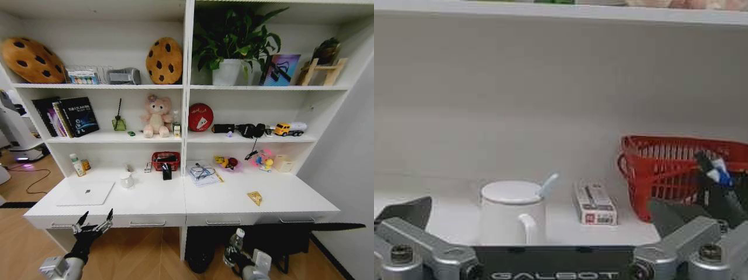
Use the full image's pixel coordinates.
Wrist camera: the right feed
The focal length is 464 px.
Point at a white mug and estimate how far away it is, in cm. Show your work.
Position in the image: (512, 212)
Edge pixels: (481, 209), (545, 209)
Size in the image = 545 - 481 = 64 px
Actual size ≈ 8.3 cm
Depth = focal length * actual size / size in the image = 464 * 8.3 / 64 = 60.2 cm
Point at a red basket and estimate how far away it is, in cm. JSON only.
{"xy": [667, 165], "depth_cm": 73.7}
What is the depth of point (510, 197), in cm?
58.5
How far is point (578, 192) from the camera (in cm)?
83.9
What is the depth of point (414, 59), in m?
0.928
